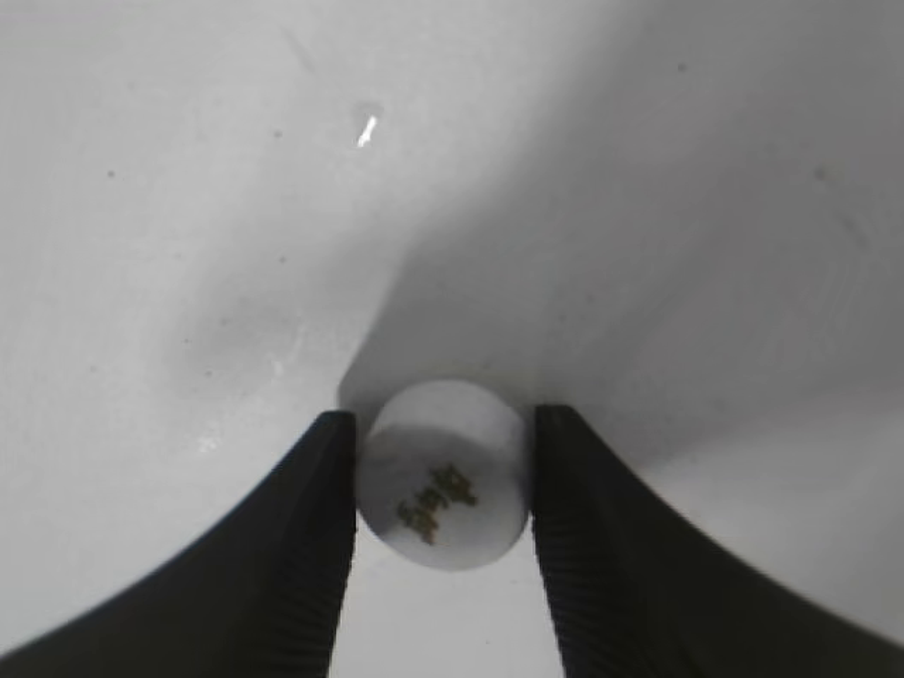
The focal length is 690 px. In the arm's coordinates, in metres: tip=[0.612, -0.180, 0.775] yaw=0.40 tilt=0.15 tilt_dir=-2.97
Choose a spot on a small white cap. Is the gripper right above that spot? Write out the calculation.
Small white cap: pixel (445, 492)
Going straight down, the gripper lands at: (448, 458)
Error right in the picture ~ 0.002 m
Error up in the picture ~ 0.004 m
Picture right, in the arm's axes = (cos(yaw), sin(yaw)) = (cos(0.40), sin(0.40)) = (0.921, 0.389)
Picture up, in the arm's axes = (-sin(yaw), cos(yaw)) = (-0.389, 0.921)
Move = error right * picture right + error up * picture up = 0.002 * (0.921, 0.389) + 0.004 * (-0.389, 0.921) = (0.000, 0.004) m
Target = tip + move = (0.612, -0.180) + (0.000, 0.004) = (0.612, -0.176) m
Length of the move = sqrt(0.000**2 + 0.004**2) = 0.004 m
Lined up (within 0.02 m)? 0.004 < 0.02, so yes
